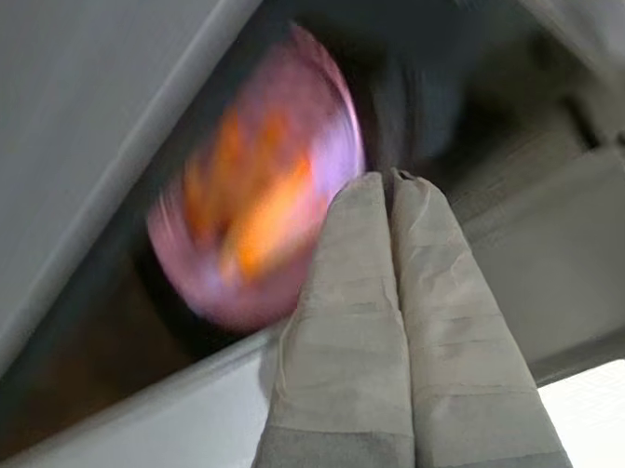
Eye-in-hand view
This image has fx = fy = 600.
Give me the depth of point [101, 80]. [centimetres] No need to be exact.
Along the camera's viewing axis, point [101, 80] is 17 centimetres out.

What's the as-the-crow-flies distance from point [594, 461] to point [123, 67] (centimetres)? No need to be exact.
Going straight from point [594, 461] to point [123, 67] covers 36 centimetres.

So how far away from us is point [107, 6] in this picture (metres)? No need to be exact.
The z-distance from the camera to point [107, 6] is 0.17 metres.

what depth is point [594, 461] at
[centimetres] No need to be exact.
In this image, the depth of point [594, 461] is roughly 37 centimetres.

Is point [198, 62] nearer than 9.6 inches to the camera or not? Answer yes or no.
yes

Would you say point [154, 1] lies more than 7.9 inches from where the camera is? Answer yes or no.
no

